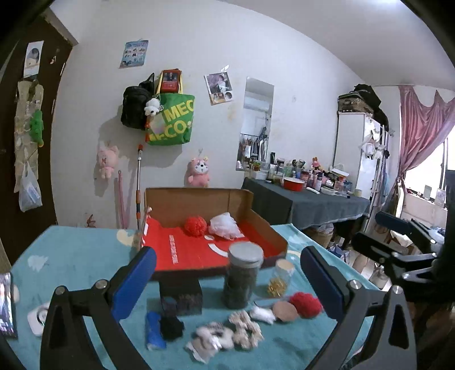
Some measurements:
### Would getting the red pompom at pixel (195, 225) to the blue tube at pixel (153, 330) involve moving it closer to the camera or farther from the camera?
closer

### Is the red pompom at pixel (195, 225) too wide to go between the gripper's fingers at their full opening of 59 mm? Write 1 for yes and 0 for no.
1

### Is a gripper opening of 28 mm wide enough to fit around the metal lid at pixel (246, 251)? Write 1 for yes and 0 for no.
0

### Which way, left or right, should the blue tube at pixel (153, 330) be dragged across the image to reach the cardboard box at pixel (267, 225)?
right

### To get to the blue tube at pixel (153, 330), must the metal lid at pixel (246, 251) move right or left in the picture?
left

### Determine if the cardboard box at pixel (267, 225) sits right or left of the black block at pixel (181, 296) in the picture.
right

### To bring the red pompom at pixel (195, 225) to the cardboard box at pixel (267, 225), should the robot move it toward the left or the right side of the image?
right

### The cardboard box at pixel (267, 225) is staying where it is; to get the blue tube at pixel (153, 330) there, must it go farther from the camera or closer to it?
farther

